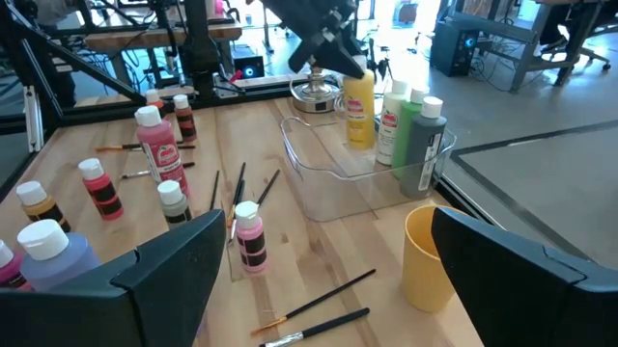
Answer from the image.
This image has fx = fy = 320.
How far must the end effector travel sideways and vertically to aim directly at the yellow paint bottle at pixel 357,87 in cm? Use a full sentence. Pointing the fingers straight at the yellow paint bottle at pixel 357,87 calls for a shift of 6.9 centimetres to the right and 0.6 centimetres up.
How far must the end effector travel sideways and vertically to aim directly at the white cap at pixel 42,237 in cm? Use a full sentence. Pointing the fingers straight at the white cap at pixel 42,237 calls for a shift of 22.2 centimetres to the left and 8.0 centimetres down.
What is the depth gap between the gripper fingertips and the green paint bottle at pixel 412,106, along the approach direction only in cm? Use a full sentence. Measured along the approach axis, the fingertips are short of the green paint bottle at pixel 412,106 by 39.8 centimetres.
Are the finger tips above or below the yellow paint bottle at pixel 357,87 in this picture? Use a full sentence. In the picture, the finger tips are below the yellow paint bottle at pixel 357,87.
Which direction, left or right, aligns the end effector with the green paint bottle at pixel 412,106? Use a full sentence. To reach the green paint bottle at pixel 412,106, the hand has to go right.
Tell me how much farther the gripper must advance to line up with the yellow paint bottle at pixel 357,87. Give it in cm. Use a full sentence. Depth-wise, along the approach, the yellow paint bottle at pixel 357,87 lies in front of the fingers by 42.0 centimetres.
